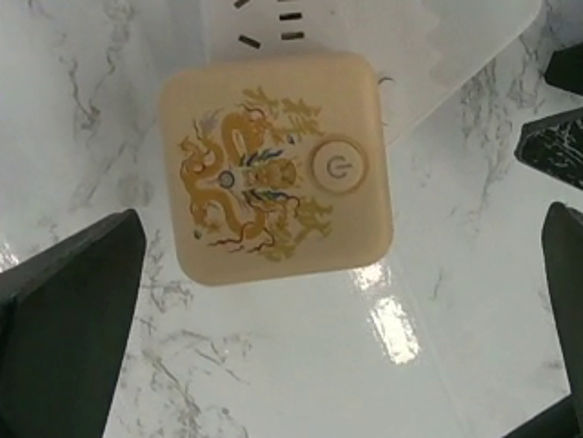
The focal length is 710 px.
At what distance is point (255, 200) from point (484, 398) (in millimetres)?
182

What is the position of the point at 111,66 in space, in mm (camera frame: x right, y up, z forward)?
(-63, 54, 251)

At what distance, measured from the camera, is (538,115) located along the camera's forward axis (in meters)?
0.295

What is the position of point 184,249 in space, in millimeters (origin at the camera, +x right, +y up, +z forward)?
(-27, -7, 185)

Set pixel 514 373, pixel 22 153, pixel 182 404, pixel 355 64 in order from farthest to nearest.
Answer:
pixel 514 373, pixel 182 404, pixel 22 153, pixel 355 64

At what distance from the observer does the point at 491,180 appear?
29.5 centimetres

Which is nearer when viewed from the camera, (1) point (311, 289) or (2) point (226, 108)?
(2) point (226, 108)

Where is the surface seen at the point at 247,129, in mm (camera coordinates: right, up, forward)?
(-11, 22, 177)

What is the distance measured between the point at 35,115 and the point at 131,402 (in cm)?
11.0

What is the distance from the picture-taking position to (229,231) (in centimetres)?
18.3

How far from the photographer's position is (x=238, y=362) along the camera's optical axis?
283 mm

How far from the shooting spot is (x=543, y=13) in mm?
287

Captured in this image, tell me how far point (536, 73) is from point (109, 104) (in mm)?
173

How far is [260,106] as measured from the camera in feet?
0.577

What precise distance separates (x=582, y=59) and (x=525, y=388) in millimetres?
146

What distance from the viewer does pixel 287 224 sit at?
18.2 cm

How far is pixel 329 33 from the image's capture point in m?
0.229

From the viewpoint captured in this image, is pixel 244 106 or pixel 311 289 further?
pixel 311 289

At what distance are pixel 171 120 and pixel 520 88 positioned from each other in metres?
0.172

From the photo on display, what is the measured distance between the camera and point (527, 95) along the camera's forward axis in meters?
0.292

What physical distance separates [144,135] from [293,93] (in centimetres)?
9.8

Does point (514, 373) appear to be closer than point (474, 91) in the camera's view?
No

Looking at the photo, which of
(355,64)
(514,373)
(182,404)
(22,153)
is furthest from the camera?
(514,373)
